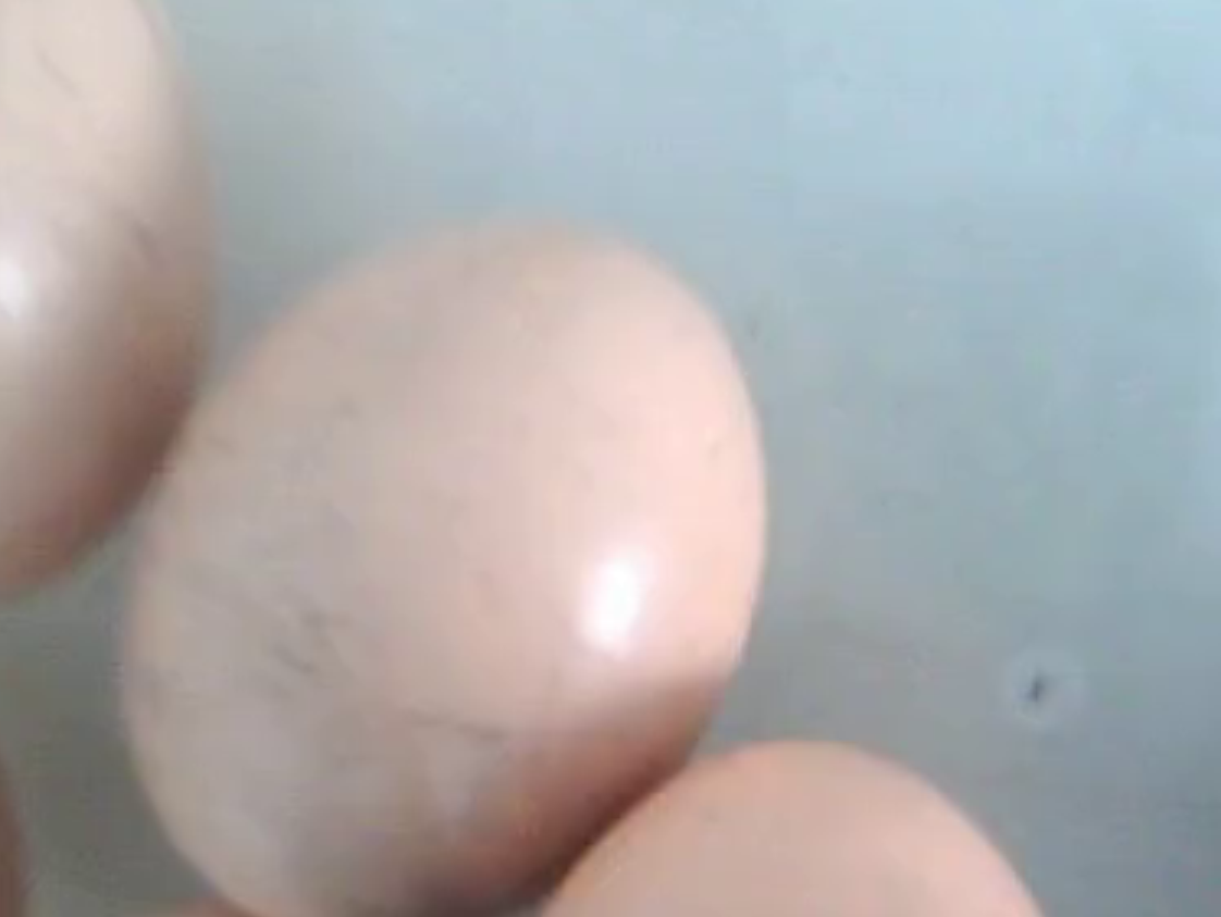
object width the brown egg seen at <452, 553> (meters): 0.05
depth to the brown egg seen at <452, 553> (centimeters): 10
